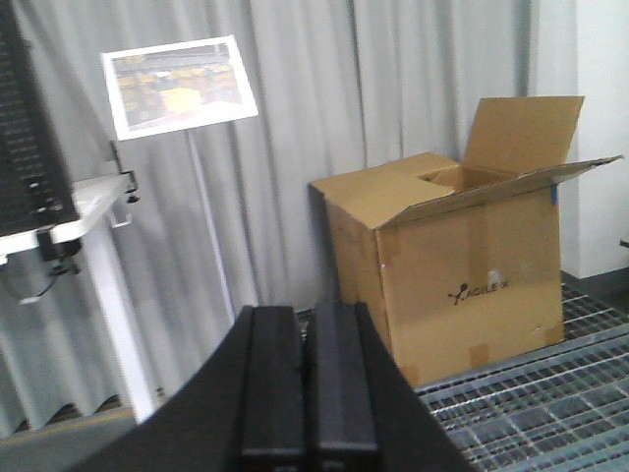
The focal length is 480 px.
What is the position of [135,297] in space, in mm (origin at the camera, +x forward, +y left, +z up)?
(1626, 562, -276)

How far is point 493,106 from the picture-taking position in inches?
60.41

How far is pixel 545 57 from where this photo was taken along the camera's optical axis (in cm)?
170.9

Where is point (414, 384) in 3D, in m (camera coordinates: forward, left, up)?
(1.249, -0.281, -0.435)

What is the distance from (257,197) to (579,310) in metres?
1.078

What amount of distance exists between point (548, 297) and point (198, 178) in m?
0.960

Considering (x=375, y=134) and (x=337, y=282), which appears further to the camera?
(x=337, y=282)

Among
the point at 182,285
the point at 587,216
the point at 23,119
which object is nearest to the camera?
the point at 23,119

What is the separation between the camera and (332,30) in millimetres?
1636

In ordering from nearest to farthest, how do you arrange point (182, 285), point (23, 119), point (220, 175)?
point (23, 119) < point (220, 175) < point (182, 285)

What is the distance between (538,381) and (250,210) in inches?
39.44

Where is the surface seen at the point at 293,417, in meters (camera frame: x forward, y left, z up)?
(0.078, 0.002, -0.032)

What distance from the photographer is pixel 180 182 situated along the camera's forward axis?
158.2 centimetres

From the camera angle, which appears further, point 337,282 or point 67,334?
point 337,282

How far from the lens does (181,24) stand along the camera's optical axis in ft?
4.837

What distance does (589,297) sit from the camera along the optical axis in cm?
154.5

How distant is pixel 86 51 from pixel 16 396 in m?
1.172

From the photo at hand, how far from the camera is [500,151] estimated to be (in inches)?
57.45

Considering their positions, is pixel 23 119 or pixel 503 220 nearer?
pixel 23 119

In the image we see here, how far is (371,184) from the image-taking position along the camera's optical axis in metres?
1.504

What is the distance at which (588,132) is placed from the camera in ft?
5.685

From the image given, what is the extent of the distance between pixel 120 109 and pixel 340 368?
1.056 metres

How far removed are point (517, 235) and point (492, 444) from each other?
1.653 feet
